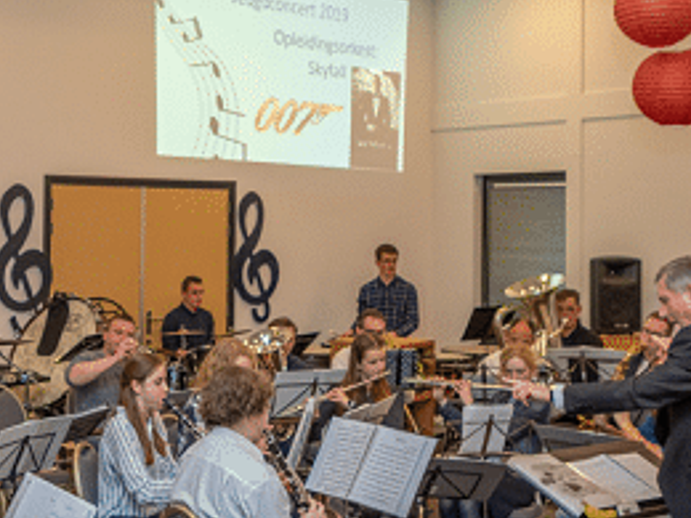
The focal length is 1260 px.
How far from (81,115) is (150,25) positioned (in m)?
1.08

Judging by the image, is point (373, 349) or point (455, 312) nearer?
point (373, 349)

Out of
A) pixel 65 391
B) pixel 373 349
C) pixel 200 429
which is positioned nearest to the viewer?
pixel 200 429

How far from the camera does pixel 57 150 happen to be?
1043 centimetres

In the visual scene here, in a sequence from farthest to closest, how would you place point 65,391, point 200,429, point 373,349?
point 65,391 → point 373,349 → point 200,429

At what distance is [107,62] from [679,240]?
5097 millimetres

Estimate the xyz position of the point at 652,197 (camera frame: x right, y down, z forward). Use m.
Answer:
(2.62, -0.51, 11.42)

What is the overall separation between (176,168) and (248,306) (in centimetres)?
148

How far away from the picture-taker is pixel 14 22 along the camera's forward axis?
33.4 ft

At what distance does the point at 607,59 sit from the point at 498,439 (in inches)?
240

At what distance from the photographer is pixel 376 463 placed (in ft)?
16.0

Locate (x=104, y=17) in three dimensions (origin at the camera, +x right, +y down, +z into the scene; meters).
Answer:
(-2.05, -2.06, 10.75)

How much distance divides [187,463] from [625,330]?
25.2ft

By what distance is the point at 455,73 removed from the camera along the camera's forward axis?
13130 millimetres

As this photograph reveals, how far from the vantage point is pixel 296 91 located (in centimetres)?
1203

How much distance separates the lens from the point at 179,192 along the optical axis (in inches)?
443

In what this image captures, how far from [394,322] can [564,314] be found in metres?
2.10

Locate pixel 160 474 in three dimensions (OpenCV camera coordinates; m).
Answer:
(-0.77, 0.90, 5.21)

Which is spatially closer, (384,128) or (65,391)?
(65,391)

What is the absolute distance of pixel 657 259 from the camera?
11404 millimetres

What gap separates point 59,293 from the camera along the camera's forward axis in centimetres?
1024

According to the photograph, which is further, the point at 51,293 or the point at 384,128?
the point at 384,128

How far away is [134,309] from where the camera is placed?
35.8 feet
